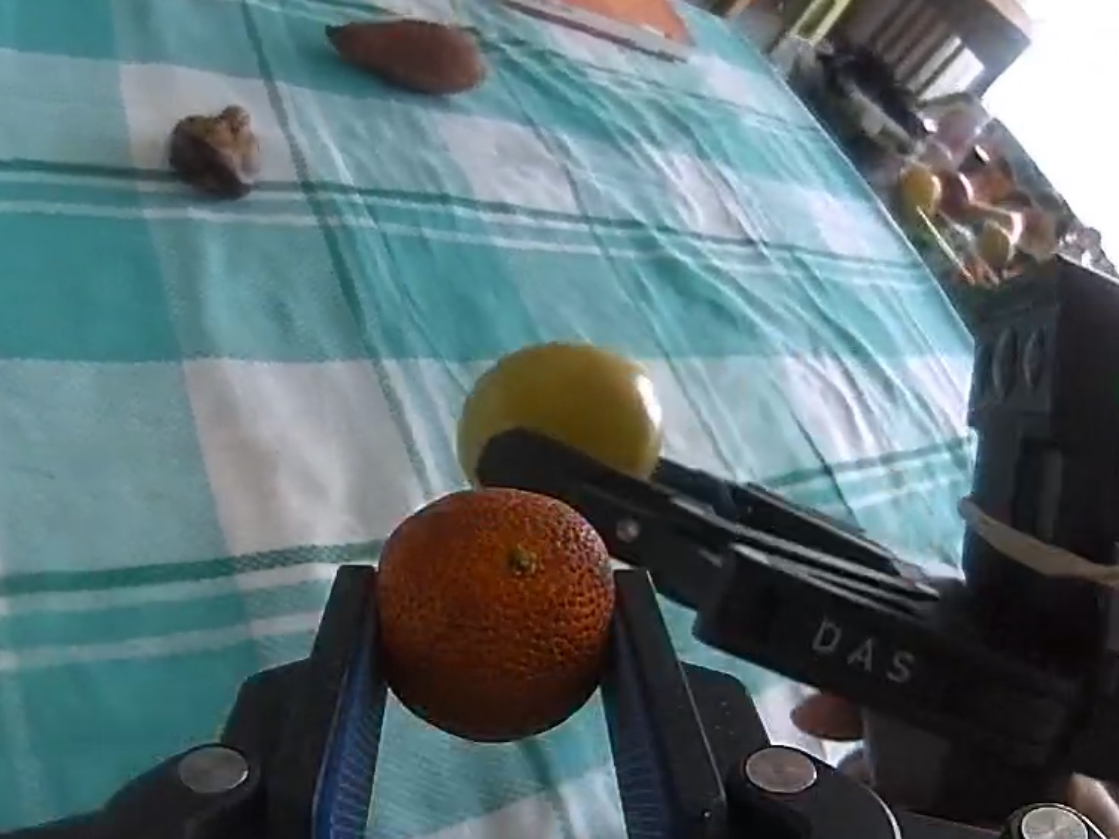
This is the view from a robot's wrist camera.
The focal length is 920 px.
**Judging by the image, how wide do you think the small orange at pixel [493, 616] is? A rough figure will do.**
3 centimetres.

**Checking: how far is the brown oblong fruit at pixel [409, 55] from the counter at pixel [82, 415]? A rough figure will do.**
29 centimetres.

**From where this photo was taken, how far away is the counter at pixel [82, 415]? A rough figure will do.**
28 centimetres.

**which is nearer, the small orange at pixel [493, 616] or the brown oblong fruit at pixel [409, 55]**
The small orange.

